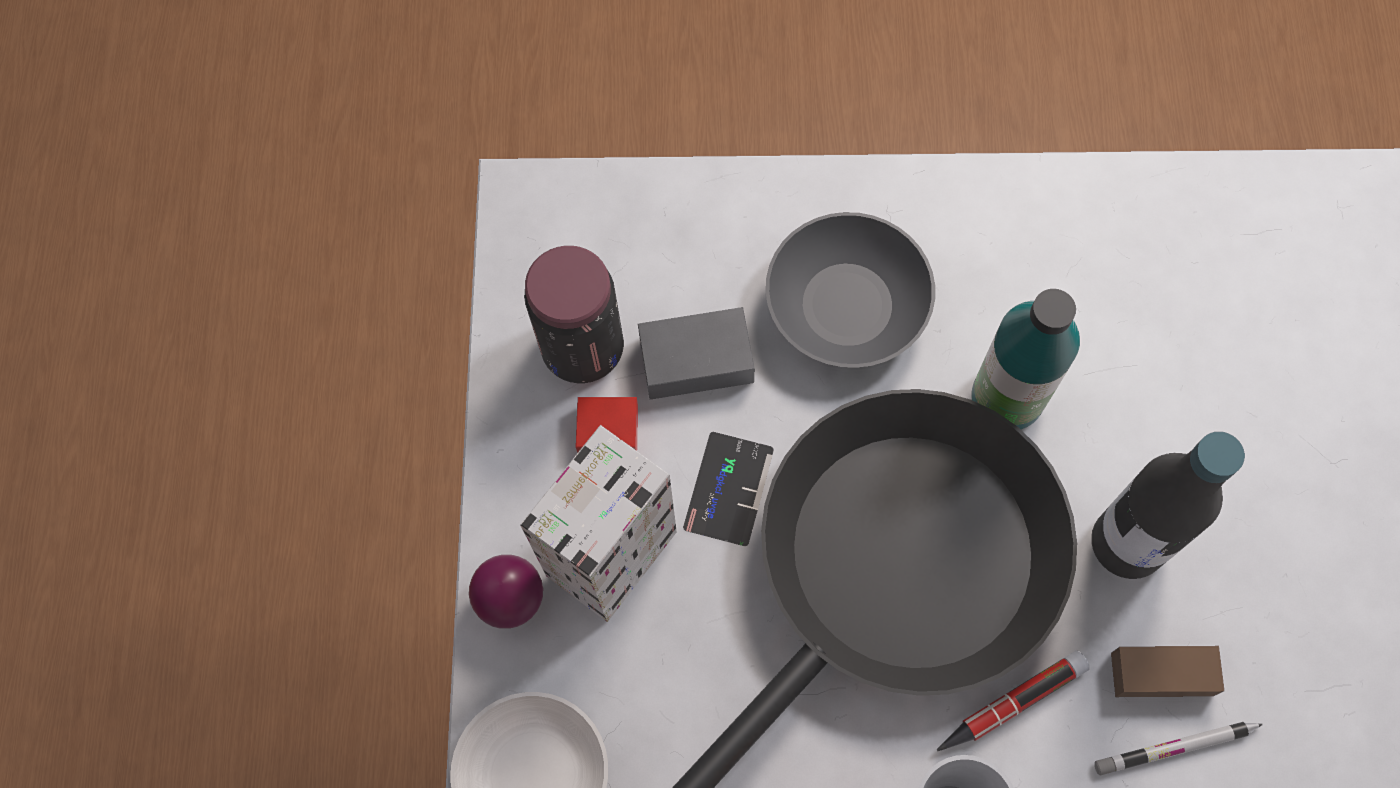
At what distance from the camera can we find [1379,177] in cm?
127.6

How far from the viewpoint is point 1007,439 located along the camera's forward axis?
1165mm

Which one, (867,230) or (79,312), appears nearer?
(867,230)

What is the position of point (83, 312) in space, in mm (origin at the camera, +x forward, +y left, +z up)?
(2212, 920, 122)

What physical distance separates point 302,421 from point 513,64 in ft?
2.159

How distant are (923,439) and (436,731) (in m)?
1.046

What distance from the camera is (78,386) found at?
7.124ft

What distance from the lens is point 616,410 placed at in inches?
46.84

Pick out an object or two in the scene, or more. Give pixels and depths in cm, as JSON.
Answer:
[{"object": "bottle", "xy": [1028, 357], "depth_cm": 107.5}, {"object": "marker", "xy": [1018, 699], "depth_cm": 111.3}]

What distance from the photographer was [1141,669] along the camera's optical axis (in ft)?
3.642

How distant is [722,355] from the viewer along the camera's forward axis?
119.4 centimetres

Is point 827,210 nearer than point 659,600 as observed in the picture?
No

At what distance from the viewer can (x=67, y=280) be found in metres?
2.230

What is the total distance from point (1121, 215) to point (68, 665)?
5.045ft

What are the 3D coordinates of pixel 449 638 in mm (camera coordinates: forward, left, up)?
(2036, 344, -336)

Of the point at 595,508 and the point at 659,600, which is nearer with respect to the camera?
the point at 595,508

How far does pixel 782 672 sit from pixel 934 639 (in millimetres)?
130

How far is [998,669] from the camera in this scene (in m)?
1.098
